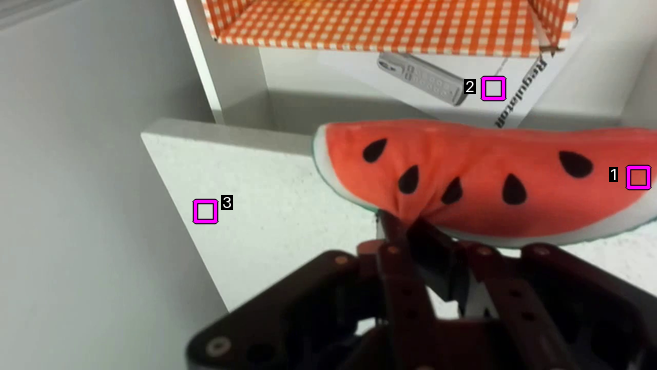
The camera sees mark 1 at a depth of 132 millimeters.
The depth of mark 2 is 350 millimeters.
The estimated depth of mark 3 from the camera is 401 millimeters.
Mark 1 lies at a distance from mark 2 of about 240 millimeters.
